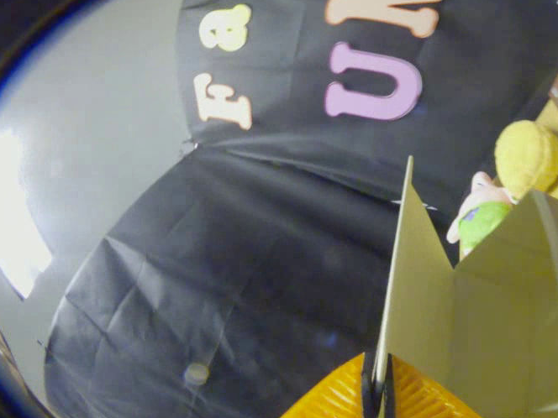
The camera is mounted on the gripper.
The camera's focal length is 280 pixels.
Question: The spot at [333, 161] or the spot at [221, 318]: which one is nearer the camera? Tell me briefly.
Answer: The spot at [221, 318] is nearer the lens.

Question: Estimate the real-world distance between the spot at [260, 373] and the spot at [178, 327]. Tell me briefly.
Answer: Best guess: 31.3 centimeters.

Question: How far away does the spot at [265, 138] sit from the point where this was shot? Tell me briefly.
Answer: The depth is 125.3 centimeters.

